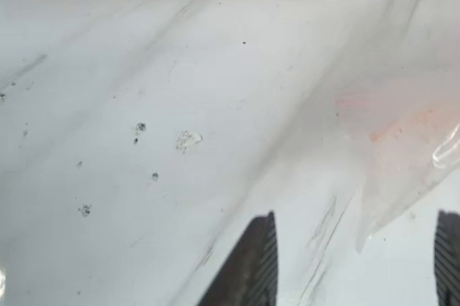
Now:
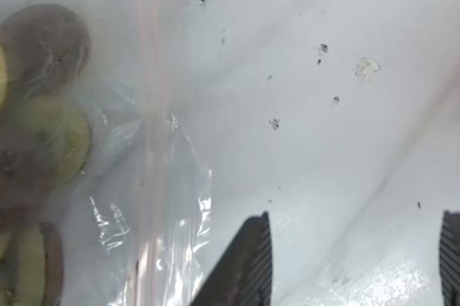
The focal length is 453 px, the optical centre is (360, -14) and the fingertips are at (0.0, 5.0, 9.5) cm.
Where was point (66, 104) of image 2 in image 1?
out of view
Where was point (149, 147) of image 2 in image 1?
out of view
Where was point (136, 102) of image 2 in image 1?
out of view
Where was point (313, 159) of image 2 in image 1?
[130, 240]
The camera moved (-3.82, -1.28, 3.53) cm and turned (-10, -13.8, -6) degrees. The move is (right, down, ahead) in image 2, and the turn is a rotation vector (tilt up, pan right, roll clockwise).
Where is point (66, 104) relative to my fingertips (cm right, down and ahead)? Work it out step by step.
Same point in image 1: out of view, so can't triangulate
Depth ≈ 16.0 cm
Right of the camera ≈ -10.4 cm
Down from the camera ≈ 3.9 cm
From the fingertips = (right, down, depth) − fingertips = (-10.4, 3.9, 16.0) − (0.0, 5.0, 9.5) = (-10.4, -1.1, 6.5) cm
Would closing now pinch that exact spot? no
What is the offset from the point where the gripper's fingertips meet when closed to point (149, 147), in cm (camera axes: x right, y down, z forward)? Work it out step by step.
Same point in image 1: out of view, so can't triangulate
Depth ≈ 17.6 cm
Right of the camera ≈ -8.2 cm
Down from the camera ≈ 5.9 cm
From the fingertips = (right, down, depth) − fingertips = (-8.2, 5.9, 17.6) − (0.0, 5.0, 9.5) = (-8.2, 0.9, 8.1) cm
Would closing now pinch that exact spot? no
